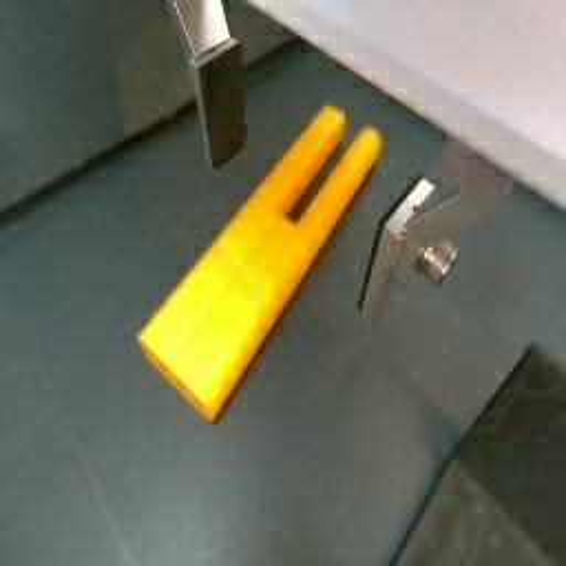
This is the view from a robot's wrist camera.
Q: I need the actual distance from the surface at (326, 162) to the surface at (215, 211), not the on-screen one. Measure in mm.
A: 71 millimetres
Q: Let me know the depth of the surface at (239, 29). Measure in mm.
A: 236 millimetres
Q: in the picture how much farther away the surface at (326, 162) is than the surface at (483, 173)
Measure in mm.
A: 128 millimetres
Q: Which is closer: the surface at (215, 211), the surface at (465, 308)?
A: the surface at (465, 308)
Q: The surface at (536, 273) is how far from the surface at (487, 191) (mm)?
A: 123 millimetres
